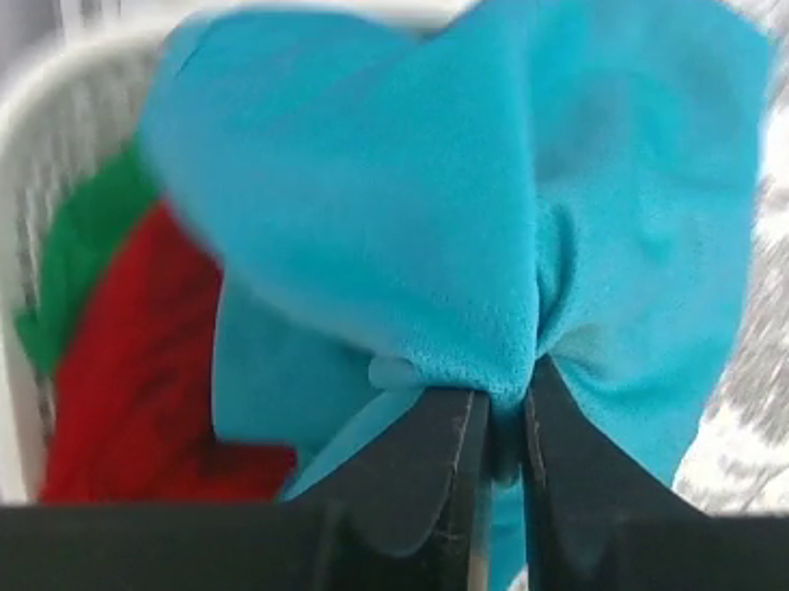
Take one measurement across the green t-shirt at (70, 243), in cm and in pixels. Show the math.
True size ≈ 2.7 cm
Opposite edges: (48, 230), (105, 264)
Apparent size = √((105 - 48)² + (264 - 230)²) = 66 px
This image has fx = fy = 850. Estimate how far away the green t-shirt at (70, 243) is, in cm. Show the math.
Depth = focal length · true size / apparent size = 850 · 2.7 / 66 = 34.8 cm
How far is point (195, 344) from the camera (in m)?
0.324
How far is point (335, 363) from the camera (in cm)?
17.0
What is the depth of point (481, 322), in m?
0.128
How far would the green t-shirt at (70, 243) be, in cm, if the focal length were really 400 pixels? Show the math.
Depth = focal length · true size / apparent size = 400 · 2.7 / 66 = 16.4 cm
